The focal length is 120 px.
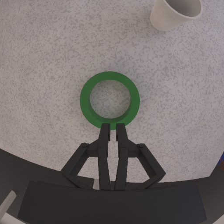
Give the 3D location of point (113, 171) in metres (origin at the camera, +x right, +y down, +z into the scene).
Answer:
(0.003, 0.149, 0.283)

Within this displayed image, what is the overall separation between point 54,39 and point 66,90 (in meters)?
0.107

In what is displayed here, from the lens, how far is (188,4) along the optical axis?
11.2cm

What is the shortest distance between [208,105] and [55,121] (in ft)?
1.144

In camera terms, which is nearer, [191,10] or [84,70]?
[191,10]

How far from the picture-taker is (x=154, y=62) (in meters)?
0.205

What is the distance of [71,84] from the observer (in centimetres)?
22.2

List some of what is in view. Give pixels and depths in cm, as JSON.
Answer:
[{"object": "cup", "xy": [178, 2], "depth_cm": 12.5}]

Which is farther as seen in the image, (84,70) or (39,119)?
(39,119)

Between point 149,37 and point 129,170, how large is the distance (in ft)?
0.982

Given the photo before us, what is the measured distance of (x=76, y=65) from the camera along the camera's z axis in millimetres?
211

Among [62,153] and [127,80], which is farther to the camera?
[62,153]

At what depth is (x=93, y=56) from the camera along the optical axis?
0.674ft

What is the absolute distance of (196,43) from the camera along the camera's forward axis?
18.7cm

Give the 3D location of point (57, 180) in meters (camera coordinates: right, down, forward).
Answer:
(-0.597, 0.767, 1.133)

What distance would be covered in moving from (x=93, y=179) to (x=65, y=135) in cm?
104.7

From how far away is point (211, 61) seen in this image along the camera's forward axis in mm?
196

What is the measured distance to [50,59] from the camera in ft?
0.680
